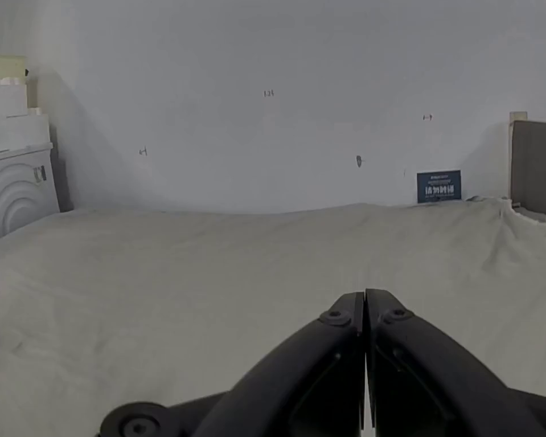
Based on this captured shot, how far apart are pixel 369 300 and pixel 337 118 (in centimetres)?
114.9

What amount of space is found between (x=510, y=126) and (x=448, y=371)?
4.068 feet

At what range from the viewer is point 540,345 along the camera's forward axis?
351 millimetres

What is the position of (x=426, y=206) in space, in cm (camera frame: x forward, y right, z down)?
(107.1, 54.6, -3.1)

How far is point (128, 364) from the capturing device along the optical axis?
0.511 m

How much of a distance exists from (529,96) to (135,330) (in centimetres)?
145.0

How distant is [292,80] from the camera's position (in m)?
1.163

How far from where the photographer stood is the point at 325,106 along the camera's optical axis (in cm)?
115.7

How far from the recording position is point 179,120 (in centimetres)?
135.5

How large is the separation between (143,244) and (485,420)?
1103 millimetres

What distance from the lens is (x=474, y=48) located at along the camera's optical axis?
91.4 centimetres

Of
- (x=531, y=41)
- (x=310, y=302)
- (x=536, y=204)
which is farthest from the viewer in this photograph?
(x=531, y=41)

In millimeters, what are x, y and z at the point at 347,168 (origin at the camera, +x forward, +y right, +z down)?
(1208, 284, -191)

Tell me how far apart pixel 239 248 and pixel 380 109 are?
2.324 ft

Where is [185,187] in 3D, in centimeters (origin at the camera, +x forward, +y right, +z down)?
(144.1, -39.6, -12.6)

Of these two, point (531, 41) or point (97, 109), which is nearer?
point (531, 41)

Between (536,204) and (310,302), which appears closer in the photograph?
(310,302)

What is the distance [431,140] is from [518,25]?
23.89 inches

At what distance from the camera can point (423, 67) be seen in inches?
39.44

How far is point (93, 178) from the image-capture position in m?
1.611

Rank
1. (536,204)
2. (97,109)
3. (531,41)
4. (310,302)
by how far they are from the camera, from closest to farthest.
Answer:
(310,302), (536,204), (531,41), (97,109)

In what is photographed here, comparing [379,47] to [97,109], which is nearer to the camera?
[379,47]

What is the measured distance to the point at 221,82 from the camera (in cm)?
124.8
